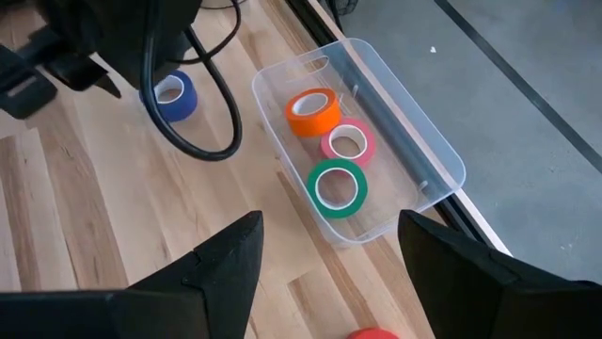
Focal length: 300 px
> Which of the pink roll @ column 352, row 128 or the green roll @ column 333, row 211 leaves more empty space between itself and the top of the image?
The green roll
> With respect to the pink roll @ column 352, row 128, does a rightward slide of the gripper in the camera image move it toward it or away from it?
Toward it
> An arrow in the image starts at the green roll @ column 333, row 211 and ends at the blue roll @ column 176, row 108. Ignoring vertical movement, which way does it point, left or right?
Left
> If a detector's box slid from the pink roll @ column 352, row 128 onto the blue roll @ column 176, row 108 by mistake, did it slide right or left?
Left
